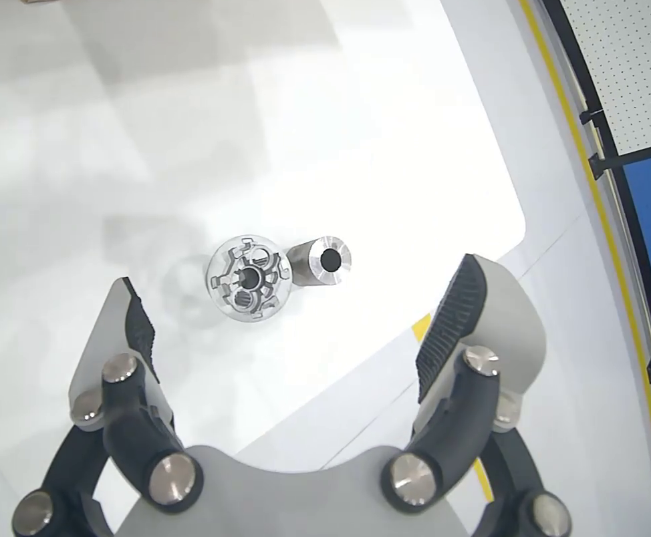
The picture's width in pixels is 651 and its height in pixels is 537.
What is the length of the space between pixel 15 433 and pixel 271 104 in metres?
0.299

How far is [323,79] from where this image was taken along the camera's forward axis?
299 mm

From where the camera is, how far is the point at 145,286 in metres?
0.227

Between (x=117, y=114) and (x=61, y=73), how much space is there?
0.154ft

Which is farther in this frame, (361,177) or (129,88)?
(361,177)

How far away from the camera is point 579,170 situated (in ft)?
5.696

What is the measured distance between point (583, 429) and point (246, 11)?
212.3 centimetres

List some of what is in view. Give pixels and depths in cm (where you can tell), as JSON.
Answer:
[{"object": "smaller bored cylinder", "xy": [323, 261], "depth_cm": 24.5}, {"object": "slotted metal disc", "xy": [249, 284]}]

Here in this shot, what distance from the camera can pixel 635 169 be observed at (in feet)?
5.879

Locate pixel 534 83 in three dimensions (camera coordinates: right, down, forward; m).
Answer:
(1.088, -0.944, 1.606)

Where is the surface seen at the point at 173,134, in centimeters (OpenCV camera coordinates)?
(-11.9, -10.1, 23.8)

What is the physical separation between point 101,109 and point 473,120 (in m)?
0.401

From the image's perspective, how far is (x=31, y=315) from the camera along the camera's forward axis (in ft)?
0.641

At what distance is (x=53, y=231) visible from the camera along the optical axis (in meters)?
0.202

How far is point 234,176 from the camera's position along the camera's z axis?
0.848ft

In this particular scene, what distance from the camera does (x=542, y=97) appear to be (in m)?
1.631
